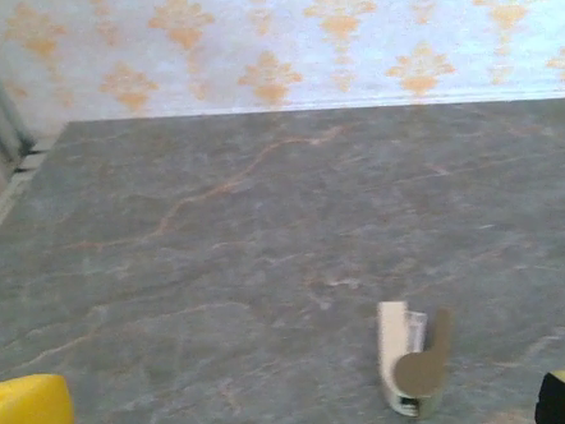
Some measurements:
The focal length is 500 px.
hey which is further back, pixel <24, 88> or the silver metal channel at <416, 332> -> pixel <24, 88>
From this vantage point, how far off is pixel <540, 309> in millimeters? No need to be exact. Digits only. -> 310
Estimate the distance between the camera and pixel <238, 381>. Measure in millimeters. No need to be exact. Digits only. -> 300
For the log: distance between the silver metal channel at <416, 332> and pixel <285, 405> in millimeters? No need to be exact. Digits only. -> 85
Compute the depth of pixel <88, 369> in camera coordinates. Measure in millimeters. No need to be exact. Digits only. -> 318
